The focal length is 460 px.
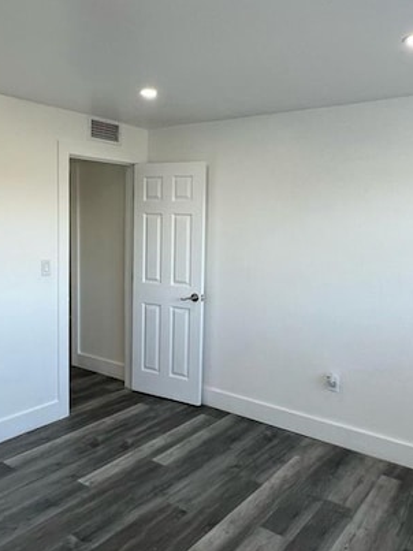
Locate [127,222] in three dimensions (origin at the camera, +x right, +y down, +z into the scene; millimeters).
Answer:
(-766, -545, 4572)

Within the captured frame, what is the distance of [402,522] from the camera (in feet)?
8.53

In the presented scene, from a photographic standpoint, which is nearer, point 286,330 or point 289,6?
point 289,6

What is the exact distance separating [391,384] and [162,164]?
2613 millimetres

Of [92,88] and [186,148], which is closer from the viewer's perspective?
[92,88]

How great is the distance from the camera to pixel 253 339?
3.90m

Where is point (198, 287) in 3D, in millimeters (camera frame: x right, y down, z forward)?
(-58, 91, 4070)

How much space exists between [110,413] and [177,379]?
65 centimetres

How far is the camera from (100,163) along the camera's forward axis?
488 cm

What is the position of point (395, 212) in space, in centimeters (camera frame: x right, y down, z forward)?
(130, -44, 310)

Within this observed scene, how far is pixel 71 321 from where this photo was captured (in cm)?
538

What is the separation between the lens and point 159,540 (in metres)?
2.47

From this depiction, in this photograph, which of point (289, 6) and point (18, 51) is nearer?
point (289, 6)

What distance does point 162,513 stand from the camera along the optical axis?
8.81 ft

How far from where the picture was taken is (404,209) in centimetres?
306

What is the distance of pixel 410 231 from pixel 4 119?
2951mm

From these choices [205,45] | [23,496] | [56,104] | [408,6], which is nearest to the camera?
[408,6]

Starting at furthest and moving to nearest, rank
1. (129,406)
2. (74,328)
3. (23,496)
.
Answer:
1. (74,328)
2. (129,406)
3. (23,496)

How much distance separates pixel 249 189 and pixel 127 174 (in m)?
1.35

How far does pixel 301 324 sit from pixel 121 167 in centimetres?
248

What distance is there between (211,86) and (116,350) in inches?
118

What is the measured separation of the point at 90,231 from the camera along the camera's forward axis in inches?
199

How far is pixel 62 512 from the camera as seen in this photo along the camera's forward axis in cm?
271
